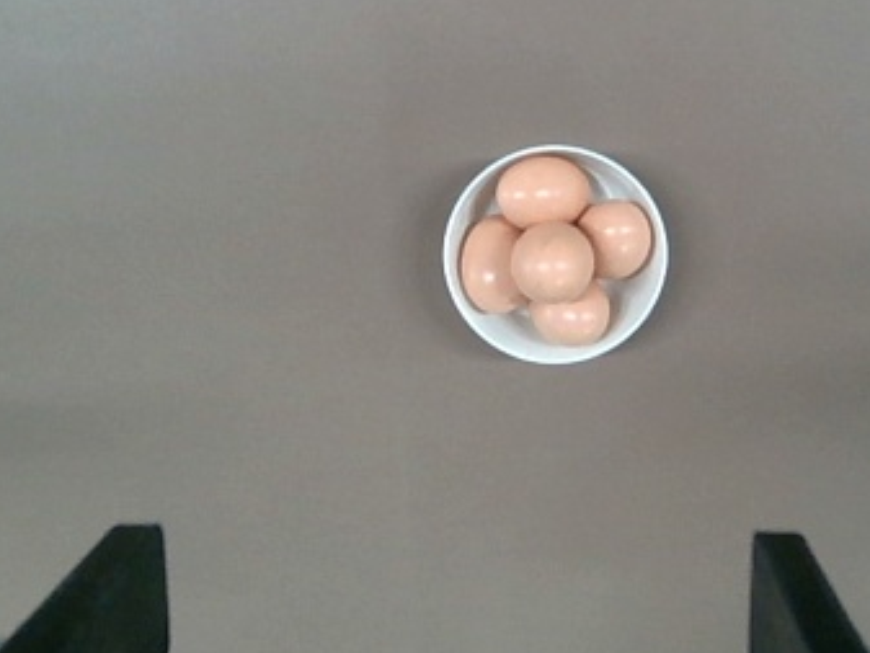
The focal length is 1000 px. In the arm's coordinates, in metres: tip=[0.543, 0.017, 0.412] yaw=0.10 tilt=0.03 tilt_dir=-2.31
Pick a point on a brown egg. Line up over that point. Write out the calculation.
Brown egg: at (540, 187)
Spot straight below the gripper: (519, 210)
Error right in the picture ≈ 0.011 m
Error up in the picture ≈ 0.013 m
Picture right, in the arm's axes = (cos(yaw), sin(yaw)) = (cos(0.10), sin(0.10)) = (0.995, 0.100)
Picture up, in the arm's axes = (-sin(yaw), cos(yaw)) = (-0.100, 0.995)
Move = error right × picture right + error up × picture up = 0.011 × (0.995, 0.100) + 0.013 × (-0.100, 0.995) = (0.010, 0.014) m
Target = tip + move = (0.543, 0.017) + (0.010, 0.014) = (0.553, 0.031) m
Distance to move = √(0.010² + 0.014²) = 0.017 m
Lined up to begin with (within 0.02 m)? 0.017 < 0.02, so yes
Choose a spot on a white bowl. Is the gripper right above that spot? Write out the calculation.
White bowl: at (512, 334)
Spot straight below the gripper: (519, 210)
Error right in the picture ≈ -0.004 m
Error up in the picture ≈ -0.070 m
Picture right, in the arm's axes = (cos(yaw), sin(yaw)) = (cos(0.10), sin(0.10)) = (0.995, 0.100)
Picture up, in the arm's axes = (-sin(yaw), cos(yaw)) = (-0.100, 0.995)
Move = error right × picture right + error up × picture up = -0.004 × (0.995, 0.100) + (-0.070) × (-0.100, 0.995) = (0.003, -0.070) m
Target = tip + move = (0.543, 0.017) + (0.003, -0.070) = (0.546, -0.053) m
Distance to move = √(0.003² + (-0.070)²) = 0.070 m
Lined up (within 0.02 m)? 0.070 ≥ 0.02, so no
